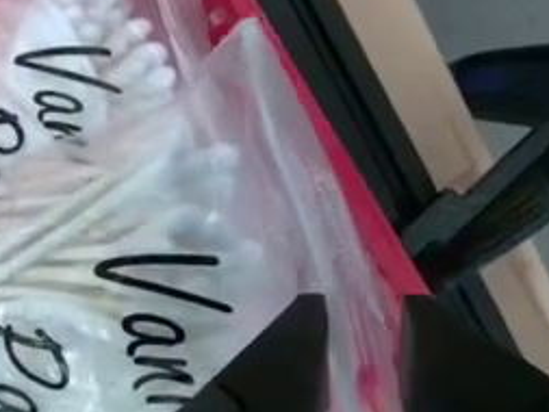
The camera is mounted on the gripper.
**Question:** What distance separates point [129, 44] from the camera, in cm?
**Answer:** 14.0

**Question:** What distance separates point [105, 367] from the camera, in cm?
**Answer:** 14.2

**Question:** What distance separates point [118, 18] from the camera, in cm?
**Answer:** 13.9

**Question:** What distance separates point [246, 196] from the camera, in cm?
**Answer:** 13.9

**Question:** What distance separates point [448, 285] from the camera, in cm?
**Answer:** 19.0

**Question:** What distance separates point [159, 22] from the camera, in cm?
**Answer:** 14.0

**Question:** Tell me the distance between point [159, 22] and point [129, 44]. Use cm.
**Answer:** 0.7

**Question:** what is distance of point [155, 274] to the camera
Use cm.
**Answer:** 13.8

